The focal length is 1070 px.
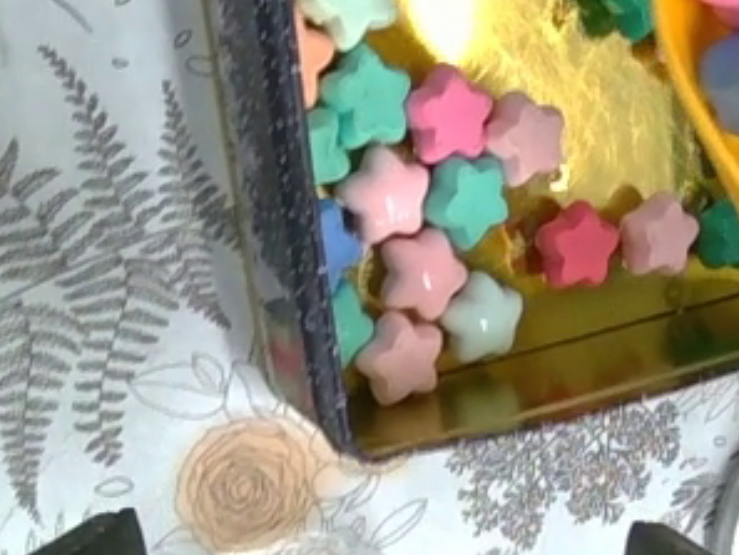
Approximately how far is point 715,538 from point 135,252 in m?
0.222

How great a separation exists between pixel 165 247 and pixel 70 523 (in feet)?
0.242

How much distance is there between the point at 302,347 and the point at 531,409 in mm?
71

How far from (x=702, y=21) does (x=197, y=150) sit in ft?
0.409

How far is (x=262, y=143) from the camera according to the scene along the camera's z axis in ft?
0.778

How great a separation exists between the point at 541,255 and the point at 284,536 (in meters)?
0.105

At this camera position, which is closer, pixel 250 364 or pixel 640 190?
pixel 250 364

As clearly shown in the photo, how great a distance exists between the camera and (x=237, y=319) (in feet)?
0.903

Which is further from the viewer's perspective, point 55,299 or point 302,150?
point 55,299

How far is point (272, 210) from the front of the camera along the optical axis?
0.788 ft

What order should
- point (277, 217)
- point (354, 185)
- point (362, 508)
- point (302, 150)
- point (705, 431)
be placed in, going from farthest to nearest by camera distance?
1. point (705, 431)
2. point (362, 508)
3. point (354, 185)
4. point (277, 217)
5. point (302, 150)

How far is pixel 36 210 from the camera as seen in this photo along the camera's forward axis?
0.822 ft

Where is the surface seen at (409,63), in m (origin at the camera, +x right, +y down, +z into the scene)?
(0.010, -0.052, 0.273)

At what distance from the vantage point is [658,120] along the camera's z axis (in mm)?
309

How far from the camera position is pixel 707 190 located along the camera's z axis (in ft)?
1.042

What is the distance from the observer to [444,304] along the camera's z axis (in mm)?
279

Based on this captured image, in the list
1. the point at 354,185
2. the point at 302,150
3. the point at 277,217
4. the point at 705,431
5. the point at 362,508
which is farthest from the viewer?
the point at 705,431

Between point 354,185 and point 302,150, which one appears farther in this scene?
point 354,185

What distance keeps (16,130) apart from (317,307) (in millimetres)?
81

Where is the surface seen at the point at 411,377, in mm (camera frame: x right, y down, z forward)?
(11, 26, 276)

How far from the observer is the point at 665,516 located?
35.0cm

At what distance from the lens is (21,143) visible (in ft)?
0.811

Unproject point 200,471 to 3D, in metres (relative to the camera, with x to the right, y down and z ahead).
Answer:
(-0.044, 0.051, 0.278)
